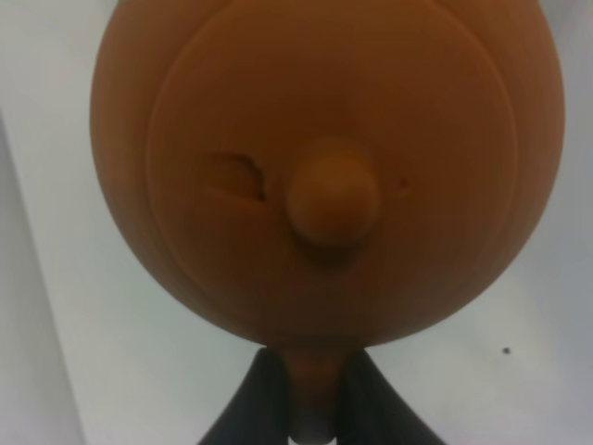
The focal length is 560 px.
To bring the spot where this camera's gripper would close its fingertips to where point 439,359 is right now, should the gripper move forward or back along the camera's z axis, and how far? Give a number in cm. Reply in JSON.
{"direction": "forward", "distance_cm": 13.2}

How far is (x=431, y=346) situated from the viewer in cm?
25.3

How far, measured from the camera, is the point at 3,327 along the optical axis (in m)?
0.339

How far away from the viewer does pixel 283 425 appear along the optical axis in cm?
9.8

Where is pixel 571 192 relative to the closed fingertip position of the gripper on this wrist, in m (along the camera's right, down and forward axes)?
(0.086, -0.041, 0.064)

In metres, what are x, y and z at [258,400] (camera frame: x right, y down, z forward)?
(-0.007, 0.029, 0.095)

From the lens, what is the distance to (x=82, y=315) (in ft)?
1.054

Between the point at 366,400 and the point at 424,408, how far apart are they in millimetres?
199

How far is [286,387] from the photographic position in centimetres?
10.8

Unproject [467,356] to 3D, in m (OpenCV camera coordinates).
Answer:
(0.073, 0.057, 0.247)

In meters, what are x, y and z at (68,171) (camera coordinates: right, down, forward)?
(-0.113, -0.027, 0.275)

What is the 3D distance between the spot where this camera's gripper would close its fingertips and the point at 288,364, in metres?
0.018

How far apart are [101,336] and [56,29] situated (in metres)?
0.168

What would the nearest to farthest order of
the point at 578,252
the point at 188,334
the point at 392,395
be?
the point at 392,395, the point at 578,252, the point at 188,334

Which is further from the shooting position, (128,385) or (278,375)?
(128,385)

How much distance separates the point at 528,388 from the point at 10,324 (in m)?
0.285

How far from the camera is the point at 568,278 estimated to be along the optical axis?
20.5 cm

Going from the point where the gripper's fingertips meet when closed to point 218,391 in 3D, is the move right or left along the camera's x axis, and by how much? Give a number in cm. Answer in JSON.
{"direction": "left", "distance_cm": 4.8}

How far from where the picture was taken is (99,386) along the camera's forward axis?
0.344 m

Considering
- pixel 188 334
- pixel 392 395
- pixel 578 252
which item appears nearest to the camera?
pixel 392 395

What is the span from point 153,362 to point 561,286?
21.3 cm

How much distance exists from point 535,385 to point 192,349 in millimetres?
166

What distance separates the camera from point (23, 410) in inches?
13.95

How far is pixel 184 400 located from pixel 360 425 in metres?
0.248

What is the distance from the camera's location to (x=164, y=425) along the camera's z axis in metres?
0.336

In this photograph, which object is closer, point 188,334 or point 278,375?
point 278,375

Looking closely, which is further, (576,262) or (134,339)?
(134,339)
